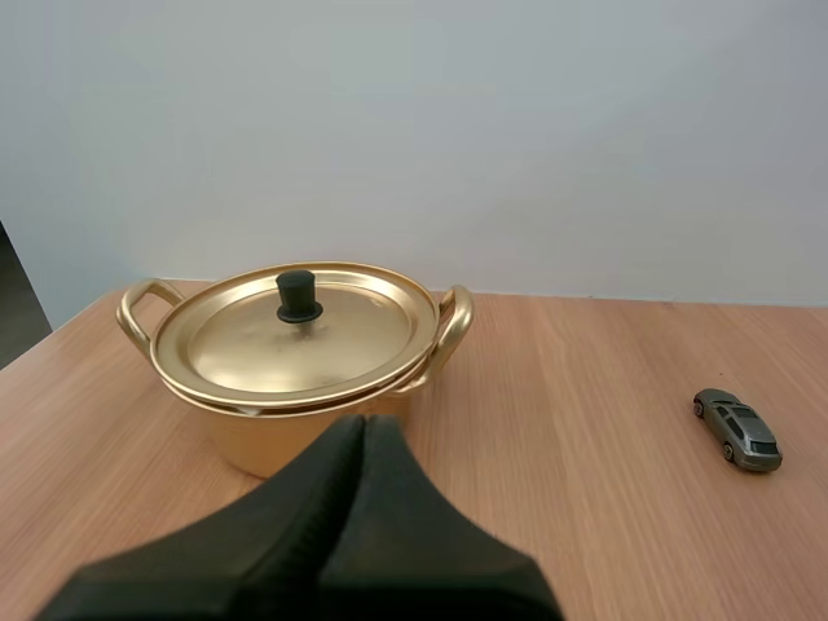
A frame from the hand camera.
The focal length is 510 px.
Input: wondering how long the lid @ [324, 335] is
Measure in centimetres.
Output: 16.1
